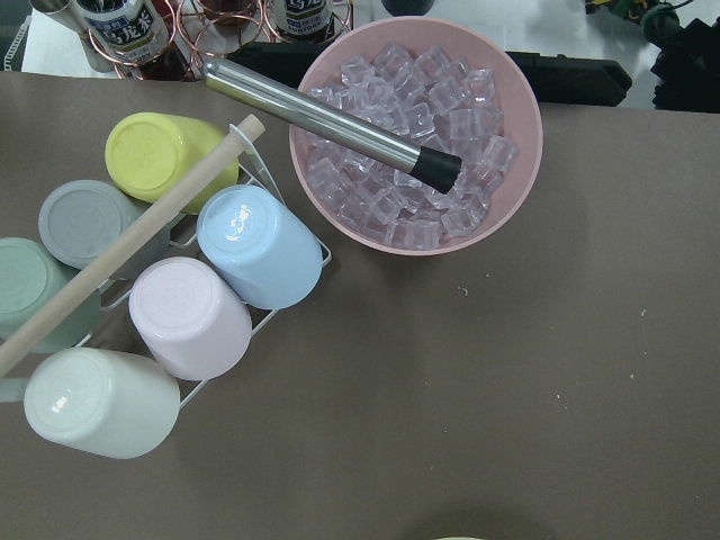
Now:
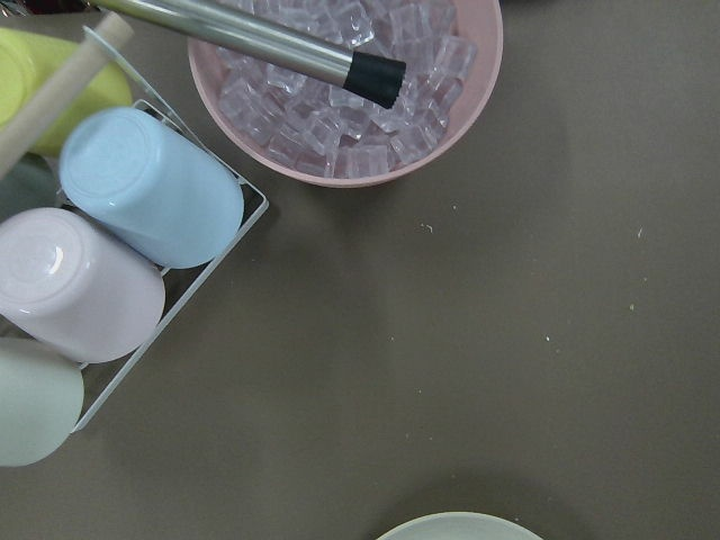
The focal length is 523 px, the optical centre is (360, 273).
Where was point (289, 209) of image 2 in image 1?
[348, 263]
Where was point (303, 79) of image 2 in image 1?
[373, 162]
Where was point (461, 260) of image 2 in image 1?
[490, 320]
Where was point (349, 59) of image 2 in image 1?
[417, 152]
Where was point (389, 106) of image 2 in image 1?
[445, 192]
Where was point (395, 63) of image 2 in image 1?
[453, 159]
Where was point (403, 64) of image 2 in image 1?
[460, 160]
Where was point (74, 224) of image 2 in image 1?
[206, 272]
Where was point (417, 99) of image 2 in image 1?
[465, 184]
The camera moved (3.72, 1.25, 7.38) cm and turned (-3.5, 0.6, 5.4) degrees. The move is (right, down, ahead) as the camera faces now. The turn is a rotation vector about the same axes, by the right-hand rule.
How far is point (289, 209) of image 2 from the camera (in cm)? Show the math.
In image 1: (348, 263)
Lens distortion: small
Without the rotation = (348, 263) rotated by (3.5, -0.6, -5.4) degrees = (340, 232)
Parallax in x = 340 − 289 = 51 px
Pixels from centre = 340 − 360 = -20 px
Depth = (focal length × move right − pixels from centre × move ahead) ÷ parallax = (523 × 3.72 − (-20) × 7.38) ÷ 51 = (1945.56 − (-147.6)) ÷ 51 = 2093.16 ÷ 51 = 41.0 cm
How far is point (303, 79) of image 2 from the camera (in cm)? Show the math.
In image 1: (373, 162)
Lens distortion: small
Without the rotation = (373, 162) rotated by (3.5, -0.6, -5.4) degrees = (356, 128)
Parallax in x = 356 − 303 = 53 px
Pixels from centre = 356 − 360 = -4 px
Depth = (focal length × move right − pixels from centre × move ahead) ÷ parallax = (523 × 3.72 − (-4) × 7.38) ÷ 53 = (1945.56 − (-29.52)) ÷ 53 = 1975.08 ÷ 53 = 37.3 cm
